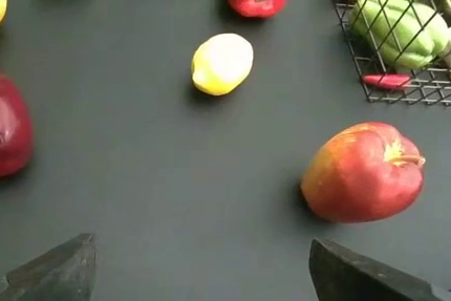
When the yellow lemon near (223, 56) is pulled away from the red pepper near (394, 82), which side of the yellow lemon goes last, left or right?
right

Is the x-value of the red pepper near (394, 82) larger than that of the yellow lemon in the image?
yes

